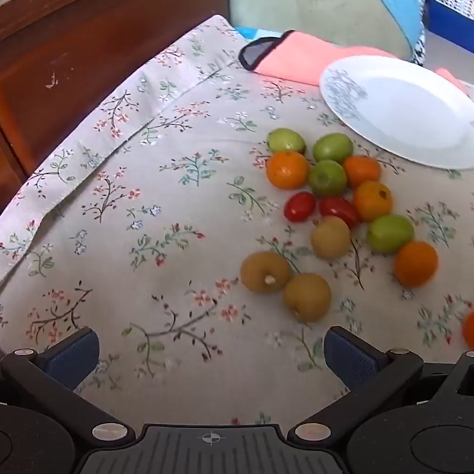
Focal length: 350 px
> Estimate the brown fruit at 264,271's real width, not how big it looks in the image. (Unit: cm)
3.1 centimetres
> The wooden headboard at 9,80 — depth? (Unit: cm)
Somewhere near 23.5 centimetres.
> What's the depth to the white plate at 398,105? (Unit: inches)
It's roughly 12.6 inches from the lens.
